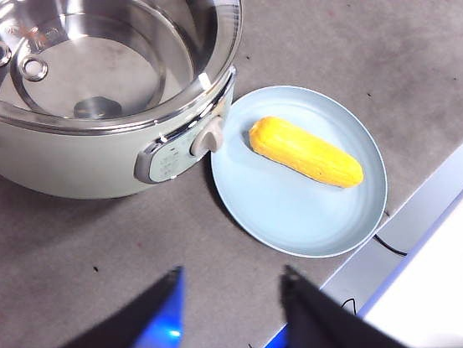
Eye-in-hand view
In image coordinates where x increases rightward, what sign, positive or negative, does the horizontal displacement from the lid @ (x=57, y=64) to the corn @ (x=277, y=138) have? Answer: positive
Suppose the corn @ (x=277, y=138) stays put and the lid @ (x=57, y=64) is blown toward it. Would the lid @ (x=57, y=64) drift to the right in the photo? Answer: yes
